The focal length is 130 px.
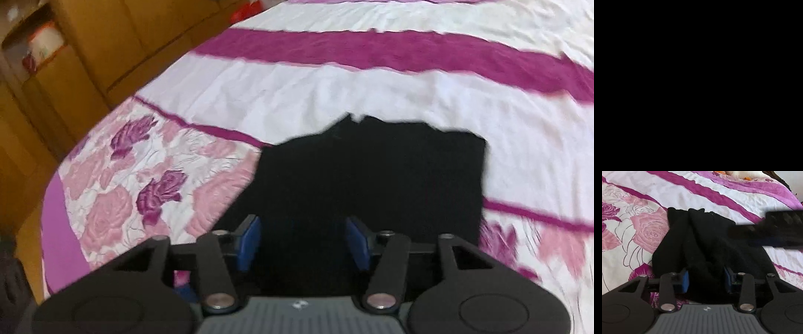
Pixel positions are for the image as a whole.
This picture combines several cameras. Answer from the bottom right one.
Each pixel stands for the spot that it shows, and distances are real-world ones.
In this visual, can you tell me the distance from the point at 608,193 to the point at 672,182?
274 millimetres

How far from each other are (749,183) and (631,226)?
1.189 meters

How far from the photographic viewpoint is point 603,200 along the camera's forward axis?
0.199 metres

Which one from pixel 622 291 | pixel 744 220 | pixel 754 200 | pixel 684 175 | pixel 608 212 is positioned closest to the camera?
pixel 622 291

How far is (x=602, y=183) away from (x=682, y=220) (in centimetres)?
24.3

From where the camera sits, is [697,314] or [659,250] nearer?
[697,314]

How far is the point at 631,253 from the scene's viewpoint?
16.0 cm

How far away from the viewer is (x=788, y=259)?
0.443m

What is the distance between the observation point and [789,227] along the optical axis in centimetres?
9.6

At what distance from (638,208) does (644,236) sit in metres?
0.081

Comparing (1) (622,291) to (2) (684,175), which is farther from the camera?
(2) (684,175)

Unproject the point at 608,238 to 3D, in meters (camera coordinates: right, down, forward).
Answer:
(-0.132, -0.016, 0.152)

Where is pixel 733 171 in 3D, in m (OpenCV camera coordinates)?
(0.361, -0.935, 1.323)

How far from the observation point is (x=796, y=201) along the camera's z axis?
0.882 metres

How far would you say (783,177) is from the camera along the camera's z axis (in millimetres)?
1713

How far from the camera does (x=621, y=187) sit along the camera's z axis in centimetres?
25.9

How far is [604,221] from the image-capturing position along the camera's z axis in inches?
6.53

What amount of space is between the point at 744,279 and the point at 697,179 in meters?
0.681

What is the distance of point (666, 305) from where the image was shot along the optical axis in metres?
0.065

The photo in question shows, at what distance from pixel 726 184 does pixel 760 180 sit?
1.612 ft

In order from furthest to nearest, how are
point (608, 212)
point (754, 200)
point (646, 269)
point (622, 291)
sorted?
1. point (754, 200)
2. point (608, 212)
3. point (646, 269)
4. point (622, 291)

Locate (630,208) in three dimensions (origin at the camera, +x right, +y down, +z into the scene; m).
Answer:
(-0.140, -0.082, 0.223)

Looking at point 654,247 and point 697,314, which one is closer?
point 697,314
